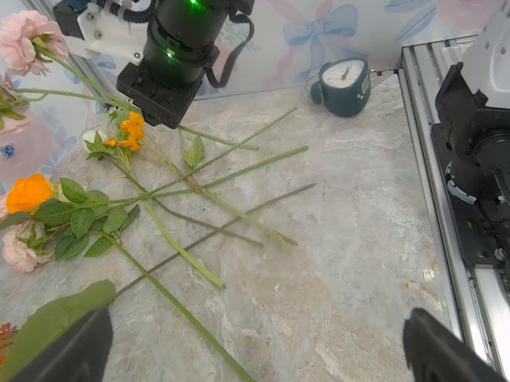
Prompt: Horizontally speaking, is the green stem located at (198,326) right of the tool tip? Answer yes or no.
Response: No.

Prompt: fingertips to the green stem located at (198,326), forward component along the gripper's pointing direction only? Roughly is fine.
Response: 17 centimeters from the fingertips.

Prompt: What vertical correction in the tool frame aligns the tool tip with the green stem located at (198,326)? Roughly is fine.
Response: Move the gripper 25 centimeters down.

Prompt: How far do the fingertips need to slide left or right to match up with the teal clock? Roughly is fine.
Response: I'd say 13 centimeters to the right.

